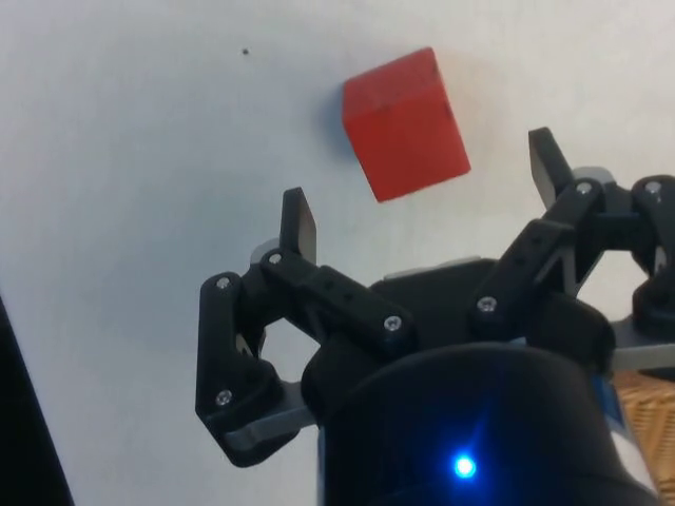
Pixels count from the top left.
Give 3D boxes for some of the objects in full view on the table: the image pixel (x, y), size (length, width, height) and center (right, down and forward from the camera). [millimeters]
red cube: [399, 121], [48, 47, 56], [33, -65, 317] mm

